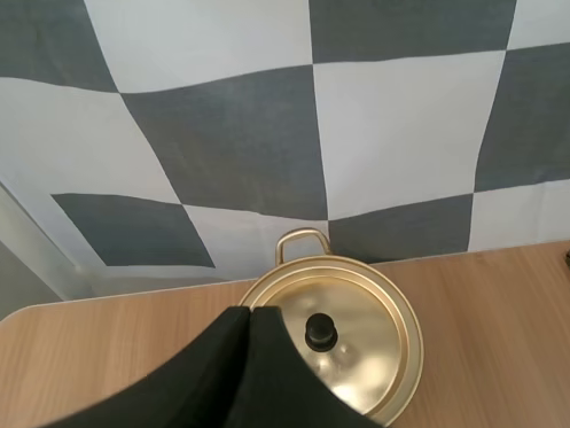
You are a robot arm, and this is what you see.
Prompt: Between pixel <380, 403> and pixel <546, 226>, what's closest to the camera? Return JSON.
Response: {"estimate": "pixel <380, 403>"}

Prompt: Not the pixel distance, the real one: how far is pixel <546, 226> from pixel <492, 51> (cm)? Return JSON.
Response: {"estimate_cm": 23.8}

Prompt: Report the depth value at pixel <166, 130>. Measure in cm. Return JSON.
Response: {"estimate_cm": 39.8}

Prompt: How far is pixel <290, 170> from where the picture was taken (cm)? Return JSON.
Response: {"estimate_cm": 43.0}

Prompt: Tell me how far into the scene pixel <492, 51> sits, measured from the camera. Measure in cm. Return JSON.
Response: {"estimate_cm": 35.6}

